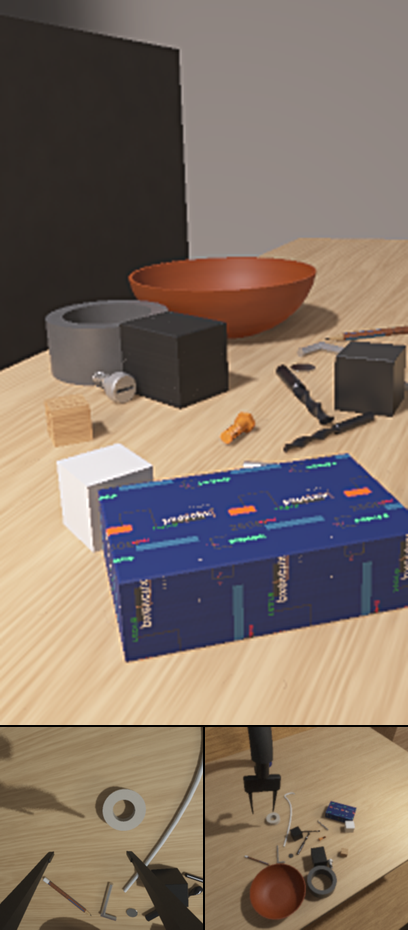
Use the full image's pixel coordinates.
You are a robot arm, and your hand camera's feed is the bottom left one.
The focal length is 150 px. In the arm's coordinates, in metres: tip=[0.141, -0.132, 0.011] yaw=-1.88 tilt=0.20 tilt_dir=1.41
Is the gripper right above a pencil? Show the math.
Pencil: pixel (66, 895)
Going straight down, the gripper lands at: (101, 825)
Error right in the image ≈ -0.069 m
Error up in the image ≈ -0.149 m
Image right, in the arm's axes = (cos(yaw), sin(yaw)) = (cos(-1.88), sin(-1.88)) = (-0.304, -0.953)
Image up, in the arm's axes = (-sin(yaw), cos(yaw)) = (0.953, -0.304)
Move = error right * image right + error up * image up = -0.069 * (-0.304, -0.953) + (-0.149) * (0.953, -0.304) = (-0.121, 0.111) m
Target = tip + move = (0.141, -0.132) + (-0.121, 0.111) = (0.020, -0.021) m
Distance to move = sqrt((-0.121)^2 + 0.111^2) = 0.164 m
Lined up (within 0.02 m)? 0.164 >= 0.02, so no
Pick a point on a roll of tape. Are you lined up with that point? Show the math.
Roll of tape: pixel (129, 820)
Going straight down, the gripper lands at: (101, 825)
Error right in the image ≈ 0.044 m
Error up in the image ≈ 0.016 m
Image right, in the arm's axes = (cos(yaw), sin(yaw)) = (cos(-1.88), sin(-1.88)) = (-0.304, -0.953)
Image up, in the arm's axes = (-sin(yaw), cos(yaw)) = (0.953, -0.304)
Move = error right * image right + error up * image up = 0.044 * (-0.304, -0.953) + 0.016 * (0.953, -0.304) = (0.002, -0.047) m
Target = tip + move = (0.141, -0.132) + (0.002, -0.047) = (0.143, -0.179) m
Distance to move = sqrt(0.002^2 + (-0.047)^2) = 0.047 m
Lined up (within 0.02 m)? 0.047 >= 0.02, so no
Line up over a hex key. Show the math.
Hex key: pixel (106, 903)
Going straight down, the gripper lands at: (101, 825)
Error right in the image ≈ 0.012 m
Error up in the image ≈ -0.153 m
Image right, in the arm's axes = (cos(yaw), sin(yaw)) = (cos(-1.88), sin(-1.88)) = (-0.304, -0.953)
Image up, in the arm's axes = (-sin(yaw), cos(yaw)) = (0.953, -0.304)
Move = error right * image right + error up * image up = 0.012 * (-0.304, -0.953) + (-0.153) * (0.953, -0.304) = (-0.149, 0.035) m
Target = tip + move = (0.141, -0.132) + (-0.149, 0.035) = (-0.008, -0.097) m
Distance to move = sqrt((-0.149)^2 + 0.035^2) = 0.153 m
Lined up to begin with (within 0.02 m)? 0.153 >= 0.02, so no
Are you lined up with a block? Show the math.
Block: pixel (174, 883)
Going straight down, the gripper lands at: (101, 825)
Error right in the image ≈ 0.110 m
Error up in the image ≈ -0.069 m
Image right, in the arm's axes = (cos(yaw), sin(yaw)) = (cos(-1.88), sin(-1.88)) = (-0.304, -0.953)
Image up, in the arm's axes = (-sin(yaw), cos(yaw)) = (0.953, -0.304)
Move = error right * image right + error up * image up = 0.110 * (-0.304, -0.953) + (-0.069) * (0.953, -0.304) = (-0.099, -0.084) m
Target = tip + move = (0.141, -0.132) + (-0.099, -0.084) = (0.042, -0.216) m
Distance to move = sqrt((-0.099)^2 + (-0.084)^2) = 0.130 m
Lined up (within 0.02 m)? 0.130 >= 0.02, so no
